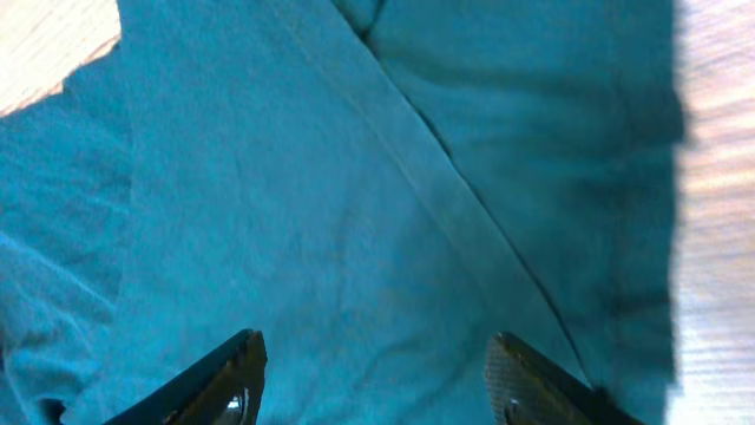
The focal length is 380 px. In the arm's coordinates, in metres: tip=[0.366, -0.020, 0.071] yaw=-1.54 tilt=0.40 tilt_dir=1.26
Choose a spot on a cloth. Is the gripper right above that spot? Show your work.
Cloth: at (360, 177)
Spot straight below the gripper: (441, 244)
Error right in the picture ≈ -0.038 m
Error up in the picture ≈ 0.026 m
Picture right, in the arm's axes = (cos(yaw), sin(yaw)) = (cos(-1.54), sin(-1.54)) = (0.031, -1.000)
Picture up, in the arm's axes = (-sin(yaw), cos(yaw)) = (1.000, 0.031)
Move = error right * picture right + error up * picture up = -0.038 * (0.031, -1.000) + 0.026 * (1.000, 0.031) = (0.025, 0.039) m
New position = tip + move = (0.366, -0.020) + (0.025, 0.039) = (0.391, 0.019) m
Distance to move = sqrt(0.025^2 + 0.039^2) = 0.046 m
Lined up (within 0.02 m)? 0.046 >= 0.02, so no
